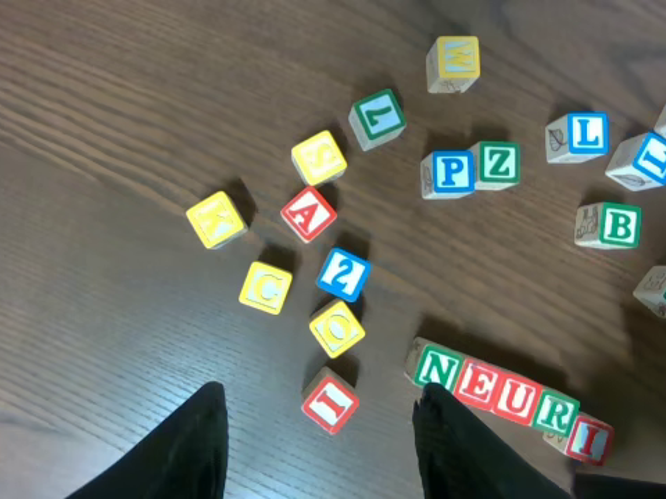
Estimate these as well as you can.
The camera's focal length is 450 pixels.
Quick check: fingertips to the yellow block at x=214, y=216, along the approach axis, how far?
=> 21.7 cm
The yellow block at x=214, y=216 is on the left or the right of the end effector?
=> left
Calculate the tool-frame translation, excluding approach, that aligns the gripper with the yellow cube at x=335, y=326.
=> right: 1.2 cm, then down: 11.2 cm
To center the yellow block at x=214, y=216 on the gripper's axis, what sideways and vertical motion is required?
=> left: 7.1 cm, then down: 4.4 cm
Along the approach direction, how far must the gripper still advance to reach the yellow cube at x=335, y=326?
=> 18.6 cm
